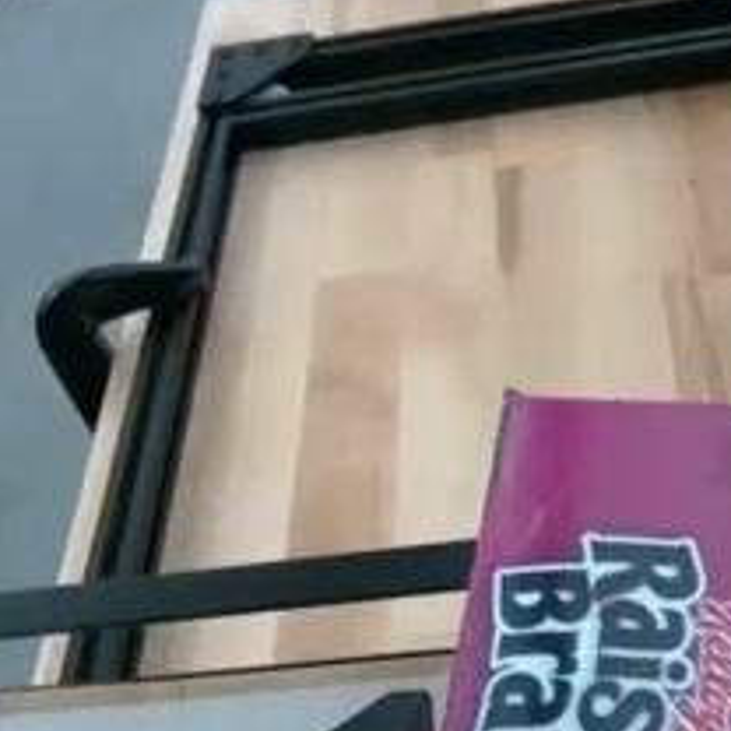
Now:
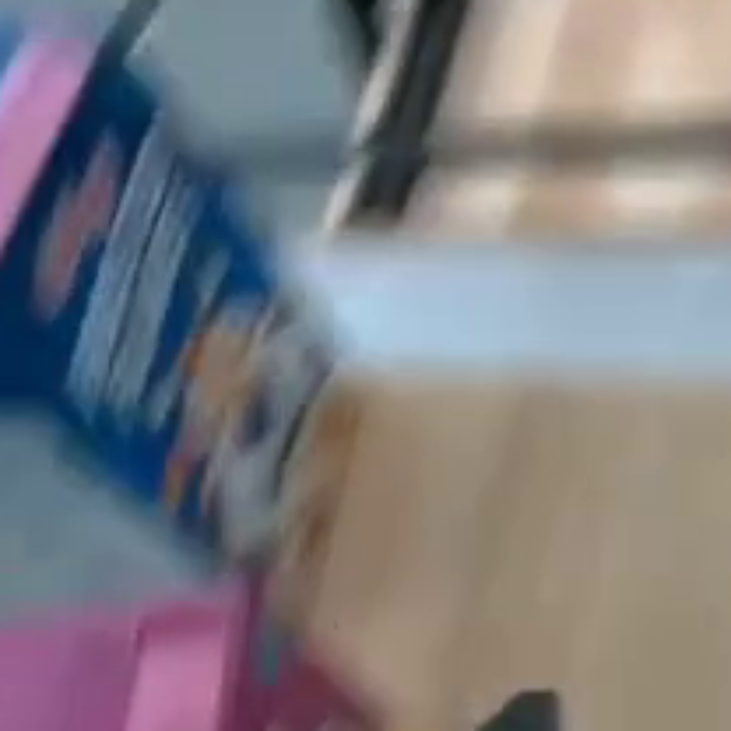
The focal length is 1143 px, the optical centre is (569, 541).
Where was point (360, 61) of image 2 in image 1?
[79, 407]
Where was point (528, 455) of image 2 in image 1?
out of view
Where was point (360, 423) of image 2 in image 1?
out of view
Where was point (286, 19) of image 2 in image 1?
out of view
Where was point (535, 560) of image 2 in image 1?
out of view
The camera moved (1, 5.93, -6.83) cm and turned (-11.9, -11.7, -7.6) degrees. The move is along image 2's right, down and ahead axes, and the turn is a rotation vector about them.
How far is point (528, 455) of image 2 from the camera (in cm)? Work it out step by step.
In image 1: out of view, so can't triangulate
Estimated depth ≈ 28.6 cm
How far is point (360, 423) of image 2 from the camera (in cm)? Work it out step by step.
In image 1: out of view, so can't triangulate
Estimated depth ≈ 29.8 cm
